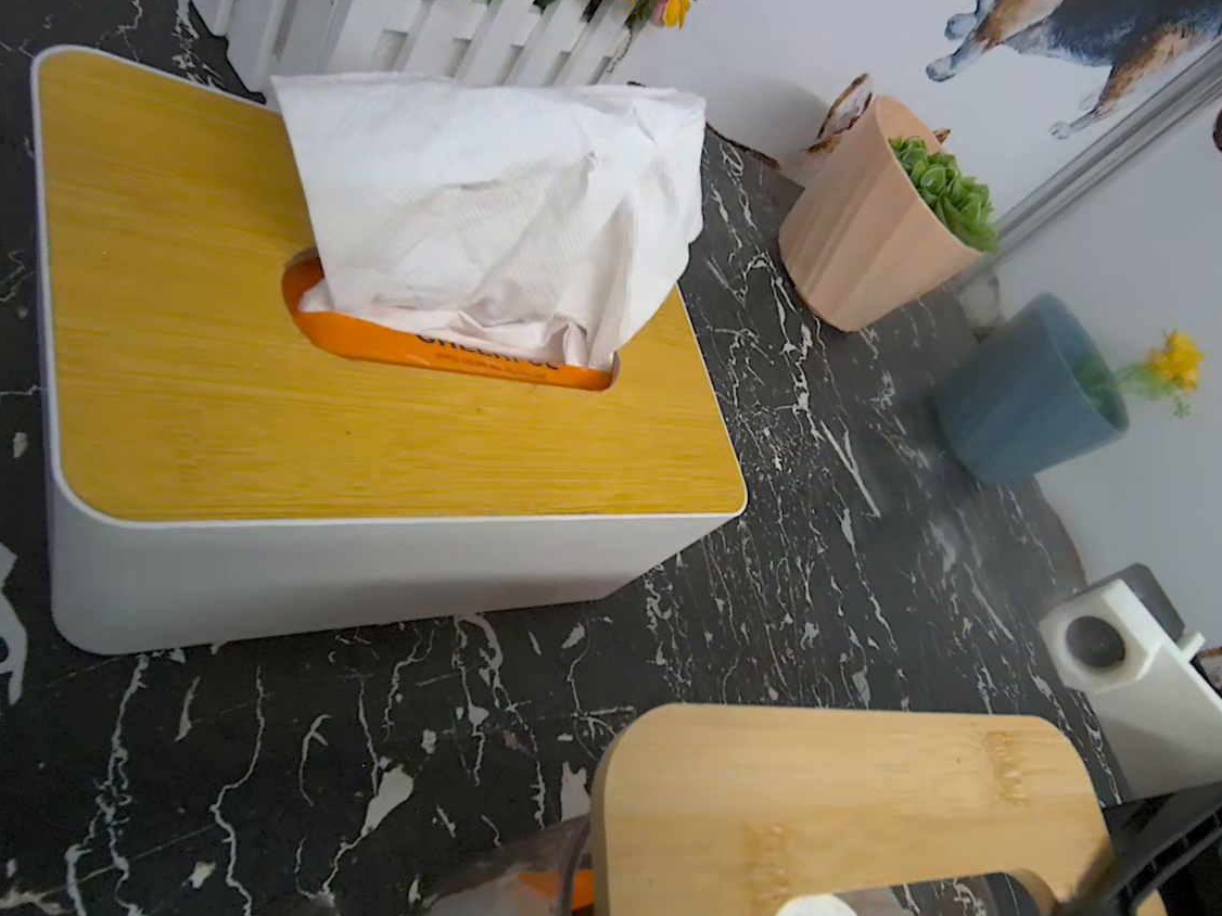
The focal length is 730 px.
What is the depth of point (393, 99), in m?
0.18
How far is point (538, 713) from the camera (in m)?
0.30
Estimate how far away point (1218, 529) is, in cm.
70.8
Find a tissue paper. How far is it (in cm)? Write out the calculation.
Position in the image: (499, 206)
Edge pixels: (310, 211), (698, 233)
Size in pixels = sqrt((698 - 310)**2 + (233 - 211)**2) = 389 px
Actual size ~ 11.6 cm
Distance = focal length * actual size / size in pixels = 730 * 11.6 / 389 = 21.8 cm
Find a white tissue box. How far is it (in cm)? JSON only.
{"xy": [282, 486], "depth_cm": 17.5}
